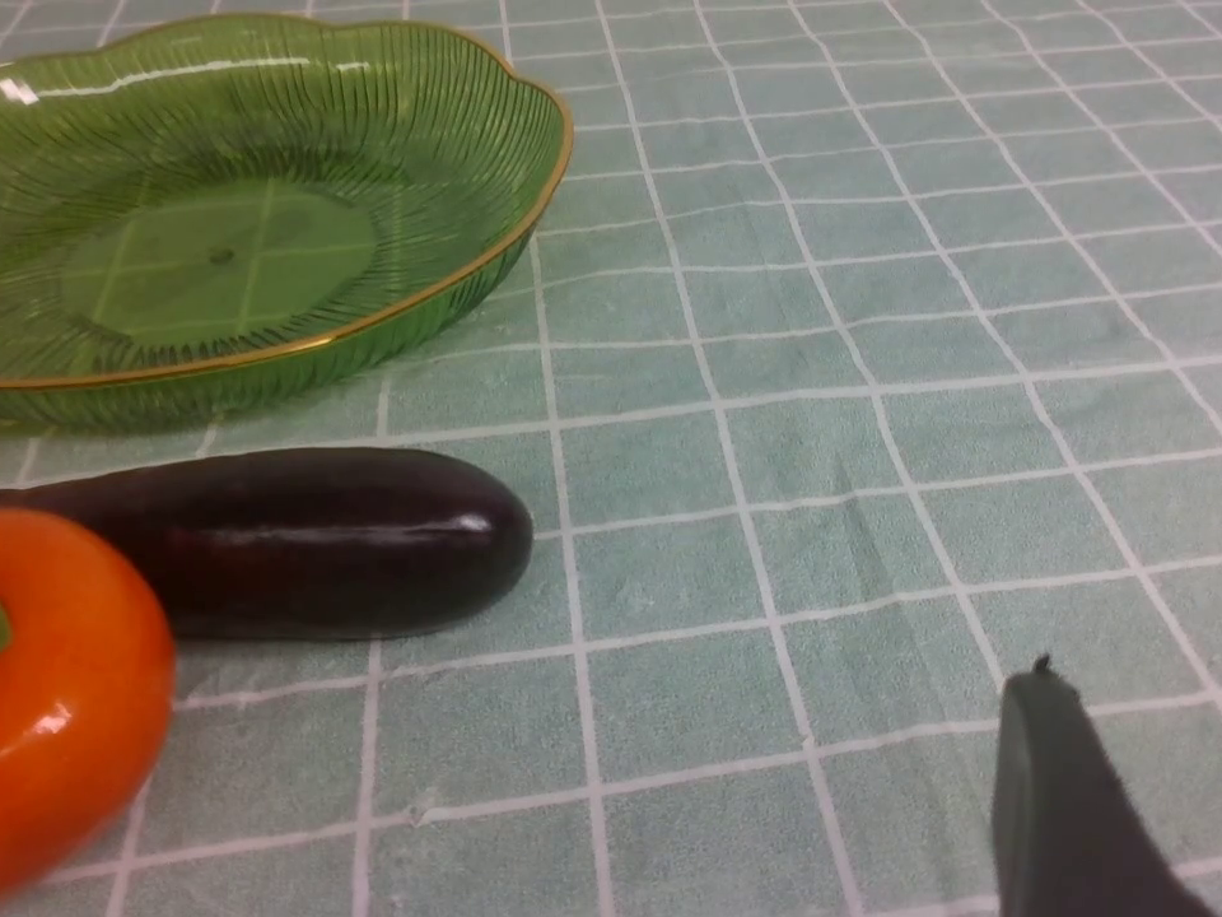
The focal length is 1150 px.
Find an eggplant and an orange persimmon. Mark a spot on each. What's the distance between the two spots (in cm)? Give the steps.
Eggplant: pixel (290, 543), depth ≈ 26.0 cm
Orange persimmon: pixel (24, 702), depth ≈ 20.6 cm
Gap across the image ≈ 3.7 cm
Depth gap = 26.0 − 20.6 = 5.4 cm
Total distance = √(gap across the image² + depth gap²) = √(3.7² + 5.4²) = 6.5 cm
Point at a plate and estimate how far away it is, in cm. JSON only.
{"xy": [205, 208], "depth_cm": 44.0}
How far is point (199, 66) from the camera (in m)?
0.460
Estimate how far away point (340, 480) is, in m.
0.268
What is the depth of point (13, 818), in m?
0.203
